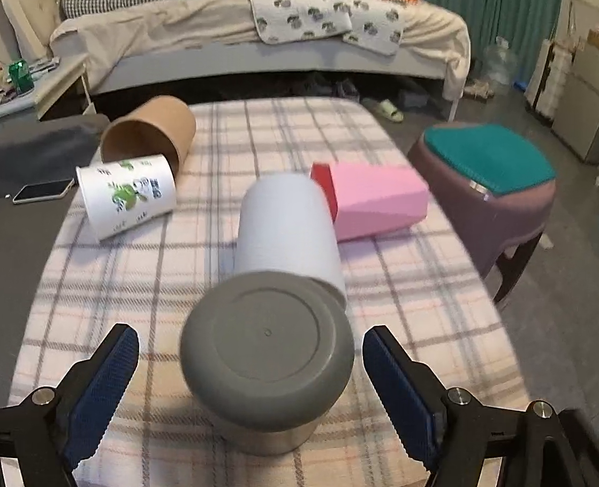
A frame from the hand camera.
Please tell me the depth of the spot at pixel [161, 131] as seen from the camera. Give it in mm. 287mm.
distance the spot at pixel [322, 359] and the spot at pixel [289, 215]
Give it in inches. 4.5in.
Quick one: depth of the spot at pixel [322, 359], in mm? 112mm.
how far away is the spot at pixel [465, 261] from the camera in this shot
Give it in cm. 28.0cm.
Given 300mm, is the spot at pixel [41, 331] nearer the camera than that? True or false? True.
